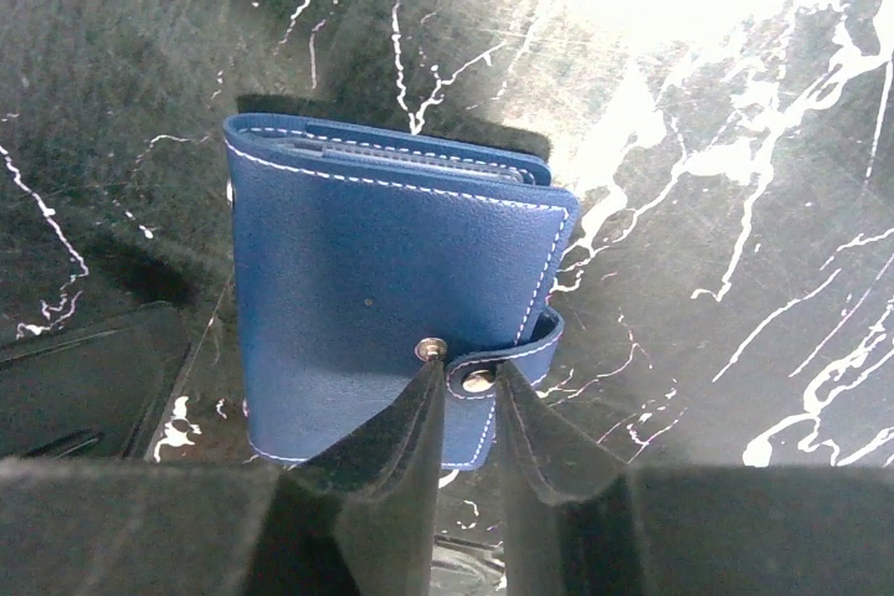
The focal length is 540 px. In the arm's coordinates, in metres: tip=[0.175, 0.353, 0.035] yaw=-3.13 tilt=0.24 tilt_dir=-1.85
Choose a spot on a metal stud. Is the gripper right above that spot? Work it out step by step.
Metal stud: at (432, 348)
Where the gripper would land: (444, 326)
Gap right in the picture ≈ -0.004 m
Gap up in the picture ≈ 0.005 m (measured parallel to the ground, though from here the point appears below the landing spot)
Picture right, in the arm's axes = (cos(yaw), sin(yaw)) = (cos(-3.13), sin(-3.13)) = (-1.000, -0.012)
Picture up, in the arm's axes = (-sin(yaw), cos(yaw)) = (0.012, -1.000)
Move = gap right · picture right + gap up · picture up = -0.004 · (-1.000, -0.012) + 0.005 · (0.012, -1.000) = (0.004, -0.005) m
Goal = tip + move = (0.175, 0.353) + (0.004, -0.005) = (0.179, 0.348) m
Distance to move = √(0.004² + (-0.005)²) = 0.006 m
Lined up (within 0.02 m)? 0.006 < 0.02, so yes
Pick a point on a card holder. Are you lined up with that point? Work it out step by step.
Card holder: at (402, 230)
Where the gripper would land: (444, 326)
Gap right in the picture ≈ -0.010 m
Gap up in the picture ≈ 0.041 m
Picture right, in the arm's axes = (cos(yaw), sin(yaw)) = (cos(-3.13), sin(-3.13)) = (-1.000, -0.012)
Picture up, in the arm's axes = (-sin(yaw), cos(yaw)) = (0.012, -1.000)
Move = gap right · picture right + gap up · picture up = -0.010 · (-1.000, -0.012) + 0.041 · (0.012, -1.000) = (0.010, -0.041) m
Goal = tip + move = (0.175, 0.353) + (0.010, -0.041) = (0.185, 0.312) m
Distance to move = √(0.010² + (-0.041)²) = 0.042 m
Lined up (within 0.02 m)? 0.042 ≥ 0.02, so no
